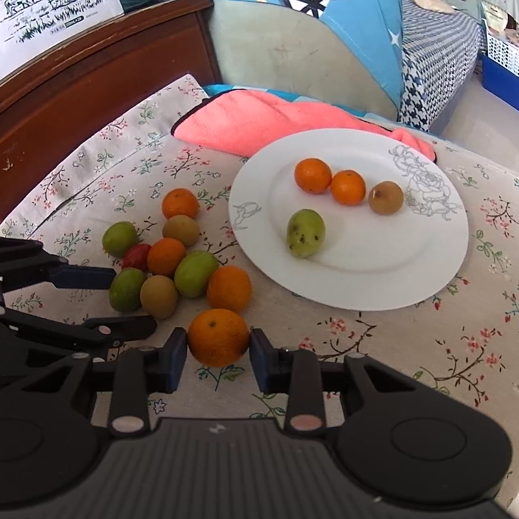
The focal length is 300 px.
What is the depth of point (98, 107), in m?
0.364
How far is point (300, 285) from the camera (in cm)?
19.1
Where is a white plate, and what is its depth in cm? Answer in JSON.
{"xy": [373, 263], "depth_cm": 19.5}
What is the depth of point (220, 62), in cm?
46.2
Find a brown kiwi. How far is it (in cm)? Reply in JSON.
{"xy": [386, 197], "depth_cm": 20.0}
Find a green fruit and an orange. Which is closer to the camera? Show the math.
Green fruit: pixel (196, 267), depth ≈ 20.8 cm
Orange: pixel (219, 334), depth ≈ 13.6 cm
Comparison: 13.6 < 20.8
Closer: orange
